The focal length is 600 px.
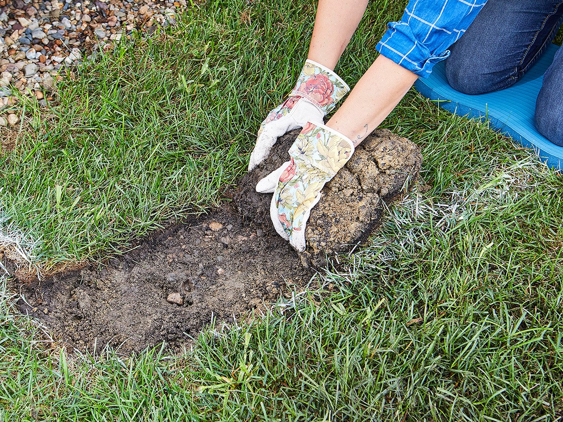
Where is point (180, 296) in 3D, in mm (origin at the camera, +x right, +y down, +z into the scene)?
(-371, 312, 2187)

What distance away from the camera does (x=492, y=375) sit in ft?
6.43

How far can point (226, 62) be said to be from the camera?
2.80 metres

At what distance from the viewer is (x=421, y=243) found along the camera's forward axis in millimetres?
2276

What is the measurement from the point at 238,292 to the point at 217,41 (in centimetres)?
130

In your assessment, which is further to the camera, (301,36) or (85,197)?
(301,36)

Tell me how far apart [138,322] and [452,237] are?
1.20 m

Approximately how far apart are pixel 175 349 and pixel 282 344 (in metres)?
0.37

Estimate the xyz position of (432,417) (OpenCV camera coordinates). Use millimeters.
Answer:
(465, 639, 1895)

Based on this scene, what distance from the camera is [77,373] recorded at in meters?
1.97

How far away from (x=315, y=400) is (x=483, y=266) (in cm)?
82

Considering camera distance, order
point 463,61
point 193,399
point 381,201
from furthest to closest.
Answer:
1. point 463,61
2. point 381,201
3. point 193,399

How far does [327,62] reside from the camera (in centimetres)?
250

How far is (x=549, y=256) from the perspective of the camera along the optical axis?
7.38 feet

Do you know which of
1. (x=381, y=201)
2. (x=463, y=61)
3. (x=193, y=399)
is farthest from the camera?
(x=463, y=61)

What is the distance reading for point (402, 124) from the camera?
2.68m

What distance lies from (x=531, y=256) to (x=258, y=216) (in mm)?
1027

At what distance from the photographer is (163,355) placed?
6.70 ft

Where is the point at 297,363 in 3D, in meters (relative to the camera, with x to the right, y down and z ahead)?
(0.05, 0.50, 2.00)

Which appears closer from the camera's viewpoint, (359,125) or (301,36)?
(359,125)

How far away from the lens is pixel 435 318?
6.76 ft

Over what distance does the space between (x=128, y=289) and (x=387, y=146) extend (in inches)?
43.8

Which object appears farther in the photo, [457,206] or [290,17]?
[290,17]
